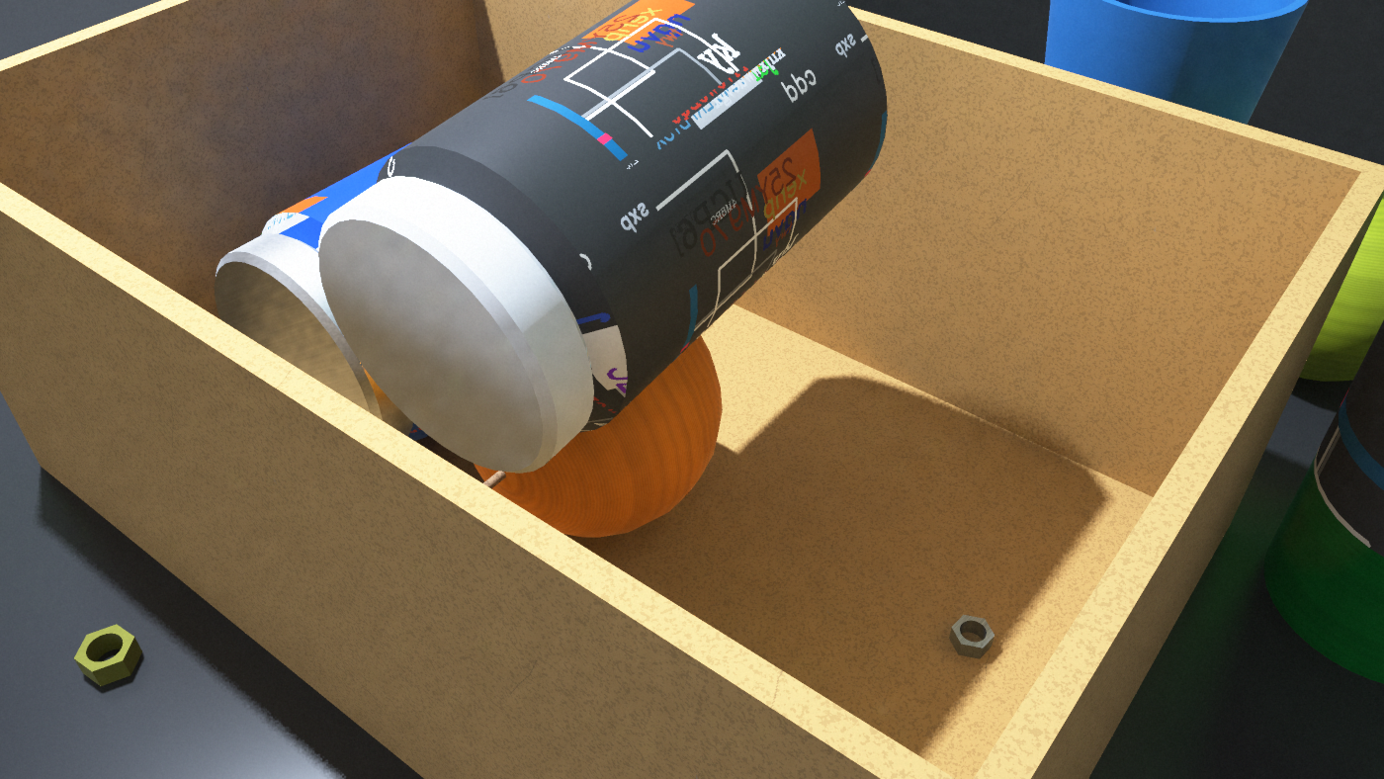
In camera coordinates, the nut at (974, 628) has a depth of 30.5 cm.
In camera coordinates, point (438, 199) has a depth of 21.3 cm.
In camera coordinates, the jar at (598, 216) has a depth of 21.9 cm.
In camera coordinates, point (776, 272) has a depth of 39.1 cm.
In camera coordinates, point (399, 247) has a depth of 21.3 cm.
